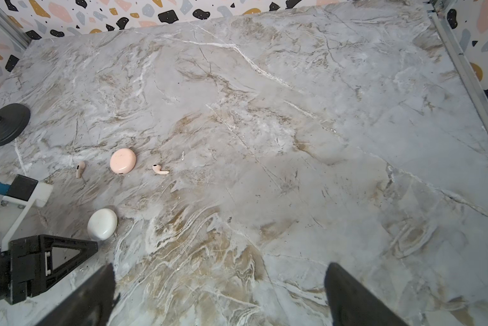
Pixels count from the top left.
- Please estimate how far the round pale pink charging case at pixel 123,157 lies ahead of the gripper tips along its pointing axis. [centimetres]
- 30.4 cm ahead.
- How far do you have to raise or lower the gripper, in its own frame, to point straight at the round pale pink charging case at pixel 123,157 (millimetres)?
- The gripper's vertical error to the round pale pink charging case at pixel 123,157, expressed in its own frame, is 105 mm down.
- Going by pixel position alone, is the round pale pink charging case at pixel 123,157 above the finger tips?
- Yes.
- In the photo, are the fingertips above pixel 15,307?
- Yes.
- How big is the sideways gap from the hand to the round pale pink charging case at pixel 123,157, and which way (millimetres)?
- 180 mm left to line up with the round pale pink charging case at pixel 123,157.
